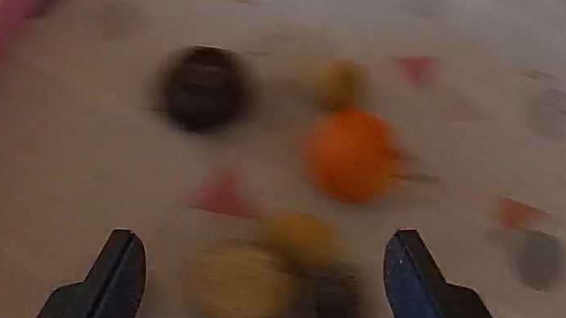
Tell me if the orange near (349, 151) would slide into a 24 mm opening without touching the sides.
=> no
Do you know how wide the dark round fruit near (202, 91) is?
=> 40 mm
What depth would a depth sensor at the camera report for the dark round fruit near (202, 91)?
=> 226 mm
